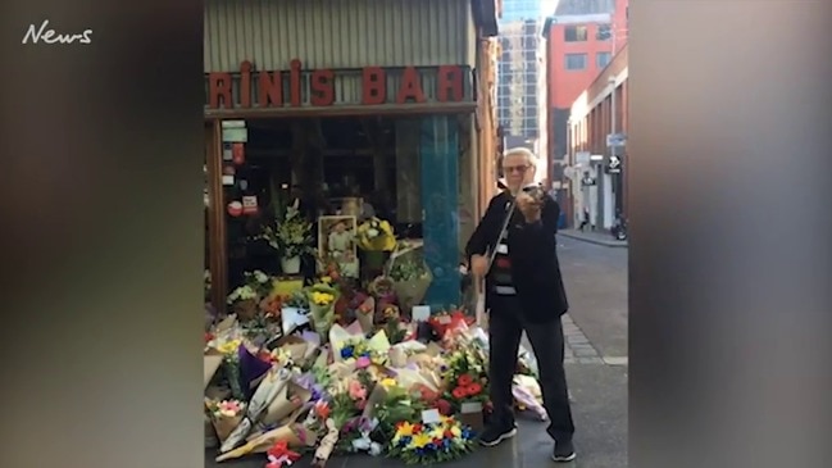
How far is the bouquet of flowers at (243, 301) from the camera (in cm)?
550.4
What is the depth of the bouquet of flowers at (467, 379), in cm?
397.2
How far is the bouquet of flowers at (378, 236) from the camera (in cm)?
584.8
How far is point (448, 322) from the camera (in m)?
5.141
